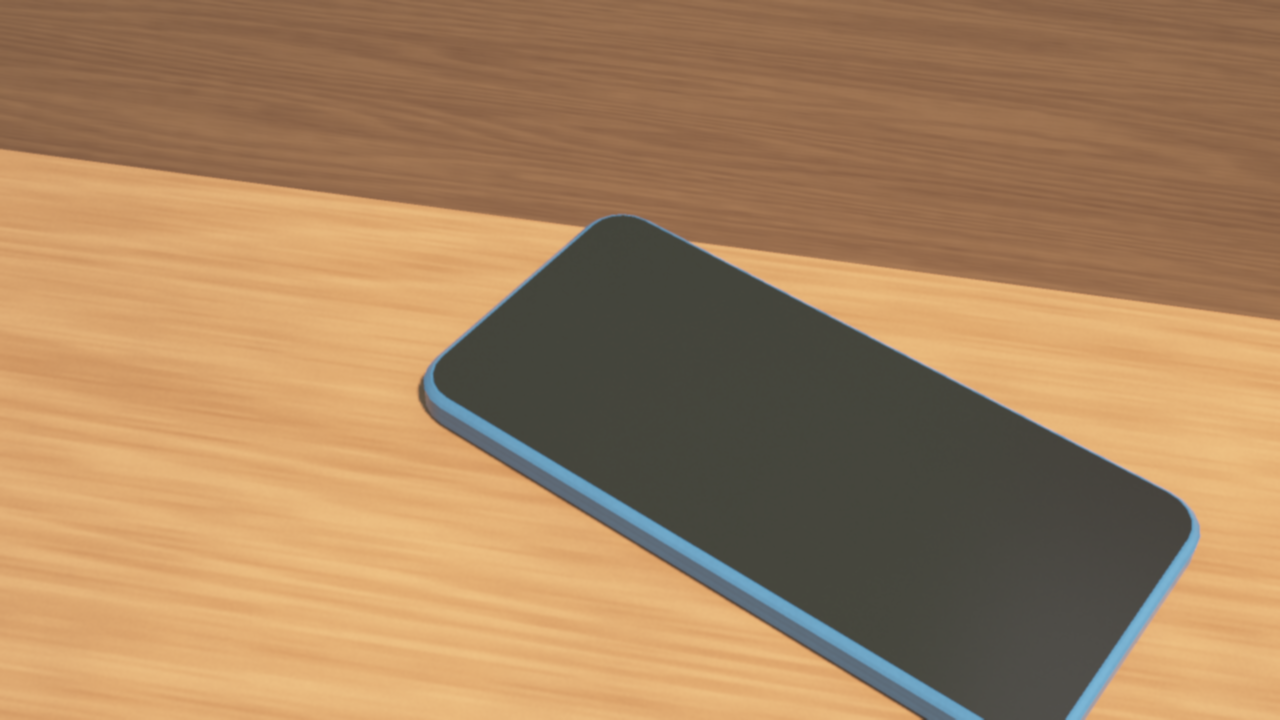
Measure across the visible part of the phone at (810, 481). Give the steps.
True size ≈ 15.1 cm
Endpoints: (486, 313), (1132, 648)
Apparent size = √((1132 - 486)² + (648 - 313)²) = 728 px
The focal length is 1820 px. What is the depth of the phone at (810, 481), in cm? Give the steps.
Distance from the camera = focal length × true size / apparent size = 1820 × 15.1 / 728 = 37.8 cm
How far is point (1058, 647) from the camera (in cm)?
34.0
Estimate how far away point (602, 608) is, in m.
0.35
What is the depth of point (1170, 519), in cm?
36.2
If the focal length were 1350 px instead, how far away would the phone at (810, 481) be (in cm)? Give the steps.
Distance from the camera = focal length × true size / apparent size = 1350 × 15.1 / 728 = 28.0 cm
